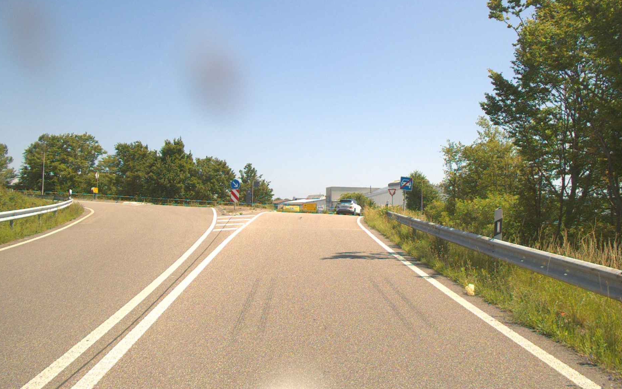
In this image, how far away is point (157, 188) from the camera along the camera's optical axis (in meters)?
72.3

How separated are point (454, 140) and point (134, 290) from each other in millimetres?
28589

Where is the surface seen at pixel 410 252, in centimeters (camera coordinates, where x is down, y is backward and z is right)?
(137, -1360, 249)

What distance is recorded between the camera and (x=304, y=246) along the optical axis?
1468cm

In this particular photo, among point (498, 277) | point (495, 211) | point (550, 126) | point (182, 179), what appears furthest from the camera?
point (182, 179)

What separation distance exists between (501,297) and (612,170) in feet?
21.7

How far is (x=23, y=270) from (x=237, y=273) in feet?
13.4

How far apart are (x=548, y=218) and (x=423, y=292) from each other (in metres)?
13.1

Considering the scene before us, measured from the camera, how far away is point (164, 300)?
7.44 m

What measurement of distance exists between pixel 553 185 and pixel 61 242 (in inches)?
708

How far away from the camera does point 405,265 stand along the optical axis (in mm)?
11263

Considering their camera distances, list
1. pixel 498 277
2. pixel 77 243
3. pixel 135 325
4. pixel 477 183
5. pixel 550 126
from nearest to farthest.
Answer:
pixel 135 325
pixel 498 277
pixel 77 243
pixel 550 126
pixel 477 183

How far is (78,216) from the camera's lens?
28.1 meters

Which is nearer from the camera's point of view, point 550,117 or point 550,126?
point 550,126

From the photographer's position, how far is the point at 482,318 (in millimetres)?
6625

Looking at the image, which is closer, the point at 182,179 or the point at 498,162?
the point at 498,162

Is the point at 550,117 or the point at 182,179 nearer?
the point at 550,117

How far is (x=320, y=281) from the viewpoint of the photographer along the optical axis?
9.16 metres

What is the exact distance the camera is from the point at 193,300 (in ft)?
24.8

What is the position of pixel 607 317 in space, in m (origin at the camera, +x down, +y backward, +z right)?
(1.36, -6.27, 3.42)

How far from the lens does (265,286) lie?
28.5ft

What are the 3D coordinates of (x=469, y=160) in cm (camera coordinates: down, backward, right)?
(-181, -3056, 892)

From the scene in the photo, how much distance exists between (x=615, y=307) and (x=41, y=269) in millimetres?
9470
